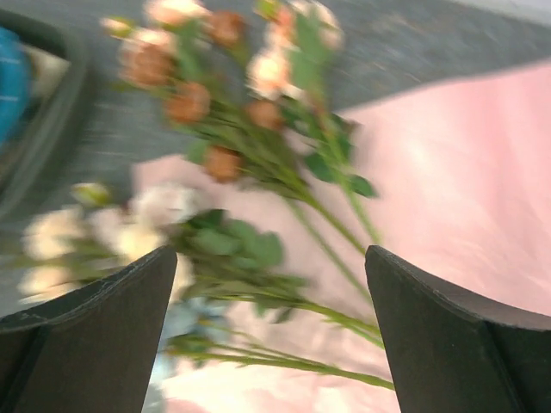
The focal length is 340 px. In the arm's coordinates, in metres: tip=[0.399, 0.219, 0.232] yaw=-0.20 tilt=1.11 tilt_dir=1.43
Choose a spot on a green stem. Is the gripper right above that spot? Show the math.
Green stem: pixel (295, 208)
Going straight down, the gripper lands at: (296, 274)
Error right in the image ≈ 0.001 m
Error up in the image ≈ 0.071 m
Image right, in the arm's axes = (cos(yaw), sin(yaw)) = (cos(-0.20), sin(-0.20)) = (0.980, -0.199)
Image up, in the arm's axes = (-sin(yaw), cos(yaw)) = (0.199, 0.980)
Move = error right × image right + error up × image up = 0.001 × (0.980, -0.199) + 0.071 × (0.199, 0.980) = (0.015, 0.069) m
New position = tip + move = (0.399, 0.219) + (0.015, 0.069) = (0.414, 0.288) m
Distance to move = √(0.015² + 0.069²) = 0.071 m
Lined up (within 0.02 m)? 0.071 ≥ 0.02, so no
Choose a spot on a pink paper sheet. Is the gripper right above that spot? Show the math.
Pink paper sheet: pixel (454, 154)
Going straight down, the gripper lands at: (296, 274)
Error right in the image ≈ 0.173 m
Error up in the image ≈ 0.126 m
Image right, in the arm's axes = (cos(yaw), sin(yaw)) = (cos(-0.20), sin(-0.20)) = (0.980, -0.199)
Image up, in the arm's axes = (-sin(yaw), cos(yaw)) = (0.199, 0.980)
Move = error right × image right + error up × image up = 0.173 × (0.980, -0.199) + 0.126 × (0.199, 0.980) = (0.195, 0.089) m
New position = tip + move = (0.399, 0.219) + (0.195, 0.089) = (0.594, 0.308) m
Distance to move = √(0.195² + 0.089²) = 0.214 m
Lined up (within 0.02 m)? 0.214 ≥ 0.02, so no
